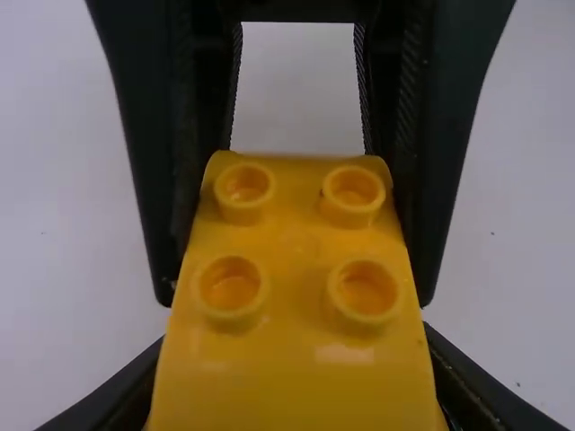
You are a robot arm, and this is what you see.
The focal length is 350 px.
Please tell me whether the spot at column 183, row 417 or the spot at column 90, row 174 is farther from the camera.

The spot at column 90, row 174.

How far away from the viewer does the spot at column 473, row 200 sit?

Approximately 0.13 m.

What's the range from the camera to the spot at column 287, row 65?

Approximately 0.19 m.

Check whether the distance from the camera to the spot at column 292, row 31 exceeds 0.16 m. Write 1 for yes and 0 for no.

1

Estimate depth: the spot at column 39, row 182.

Approximately 0.14 m.

